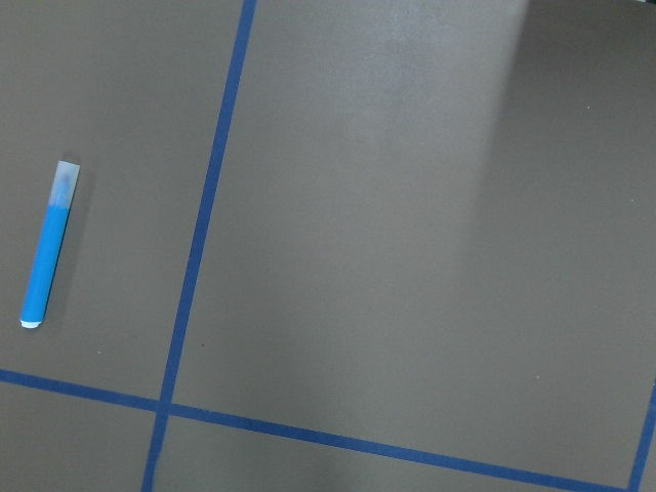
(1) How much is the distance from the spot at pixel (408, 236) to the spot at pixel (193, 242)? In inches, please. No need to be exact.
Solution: roughly 7 inches
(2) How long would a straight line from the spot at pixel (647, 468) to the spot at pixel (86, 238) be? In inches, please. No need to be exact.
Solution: roughly 20 inches
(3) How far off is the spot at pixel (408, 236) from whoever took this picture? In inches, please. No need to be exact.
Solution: roughly 15 inches
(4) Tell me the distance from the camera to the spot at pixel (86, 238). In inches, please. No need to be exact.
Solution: roughly 15 inches
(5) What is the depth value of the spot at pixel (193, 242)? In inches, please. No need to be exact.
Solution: roughly 15 inches
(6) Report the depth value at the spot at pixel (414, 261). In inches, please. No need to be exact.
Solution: roughly 15 inches
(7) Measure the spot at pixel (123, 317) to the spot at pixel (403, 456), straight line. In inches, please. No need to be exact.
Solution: roughly 10 inches
